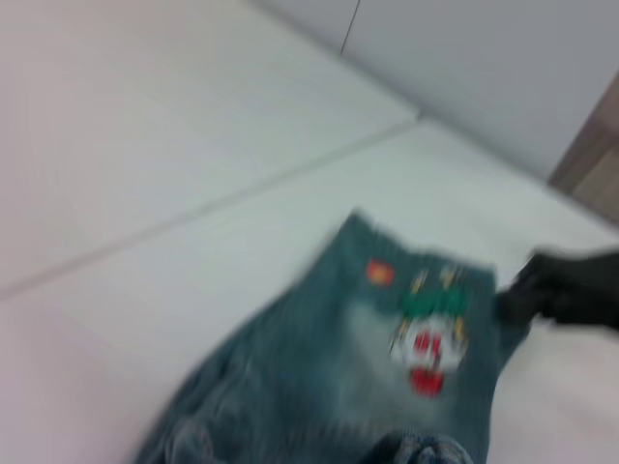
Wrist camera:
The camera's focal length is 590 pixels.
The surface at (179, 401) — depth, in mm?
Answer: ~361 mm
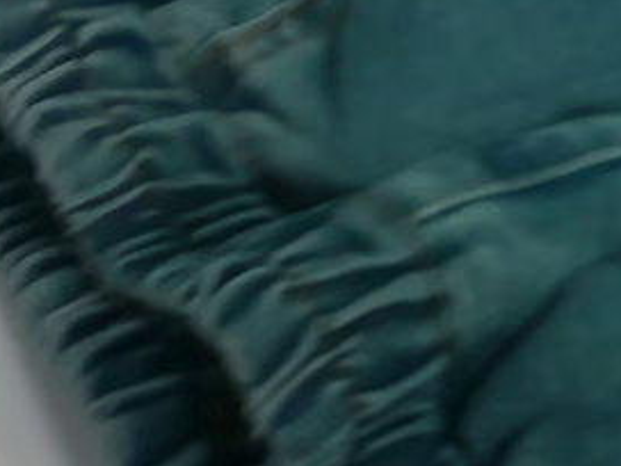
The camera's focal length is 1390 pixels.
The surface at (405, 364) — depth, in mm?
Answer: ~222 mm
